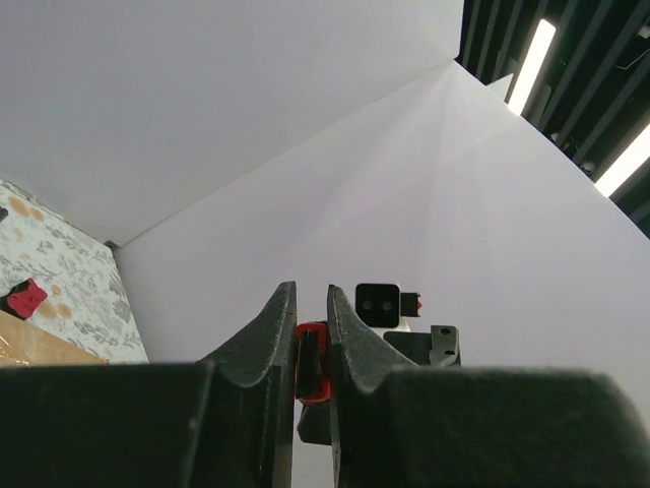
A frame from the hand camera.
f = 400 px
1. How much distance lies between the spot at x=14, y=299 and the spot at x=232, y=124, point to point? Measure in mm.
They're about 513 mm apart.
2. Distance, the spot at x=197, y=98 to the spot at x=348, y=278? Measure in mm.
About 458 mm, straight-line.
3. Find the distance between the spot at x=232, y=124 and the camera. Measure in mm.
842 mm.
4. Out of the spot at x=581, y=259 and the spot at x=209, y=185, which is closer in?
the spot at x=581, y=259
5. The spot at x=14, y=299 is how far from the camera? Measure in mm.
The camera is 506 mm from the spot at x=14, y=299.
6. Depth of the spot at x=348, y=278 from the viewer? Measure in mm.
It's roughly 819 mm from the lens.
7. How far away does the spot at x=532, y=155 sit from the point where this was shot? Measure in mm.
Maybe 843 mm.
